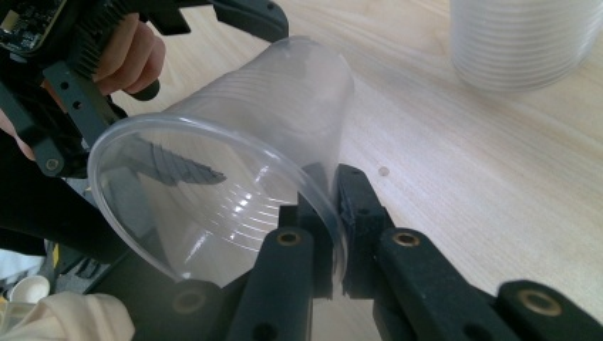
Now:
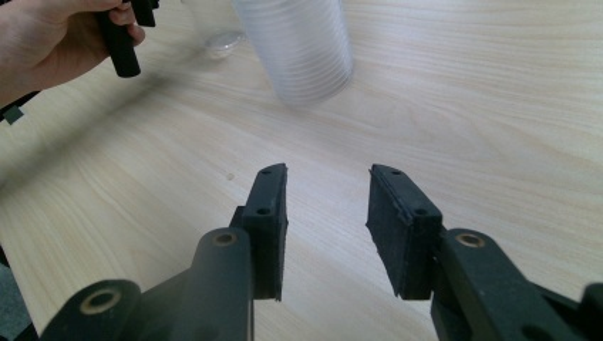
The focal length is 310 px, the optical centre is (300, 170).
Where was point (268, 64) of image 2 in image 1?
[468, 31]
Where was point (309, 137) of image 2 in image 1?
[502, 143]
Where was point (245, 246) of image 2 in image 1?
on the gripper
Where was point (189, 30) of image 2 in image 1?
out of view
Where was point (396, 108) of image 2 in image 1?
out of view
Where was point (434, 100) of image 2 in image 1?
out of view
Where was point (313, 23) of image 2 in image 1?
out of view
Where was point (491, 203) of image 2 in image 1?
out of view
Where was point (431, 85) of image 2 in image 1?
out of view
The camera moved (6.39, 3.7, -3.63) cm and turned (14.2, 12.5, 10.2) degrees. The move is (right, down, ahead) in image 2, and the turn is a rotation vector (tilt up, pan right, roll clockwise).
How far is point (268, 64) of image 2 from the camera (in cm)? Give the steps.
Same point in image 1: (468, 31)
Lens distortion: small
Corrected for the turn = (468, 31) rotated by (-14.2, -12.5, -10.2) degrees = (363, 105)
Disparity in x = 363 − 268 = 95 px
Pixels from centre = 363 − 300 = 63 px
Depth = (focal length × move right − pixels from centre × move ahead) / disparity = (310 × 6.39 − 63 × (-3.63)) / 95 = (1980.9 − (-228.69)) / 95 = 2209.59 / 95 = 23.3 cm
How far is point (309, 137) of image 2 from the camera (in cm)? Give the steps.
Same point in image 1: (502, 143)
Lens distortion: small
Corrected for the turn = (502, 143) rotated by (-14.2, -12.5, -10.2) degrees = (416, 193)
Disparity in x = 416 − 309 = 107 px
Pixels from centre = 416 − 300 = 116 px
Depth = (focal length × move right − pixels from centre × move ahead) / disparity = (310 × 6.39 − 116 × (-3.63)) / 107 = (1980.9 − (-421.08)) / 107 = 2401.98 / 107 = 22.4 cm
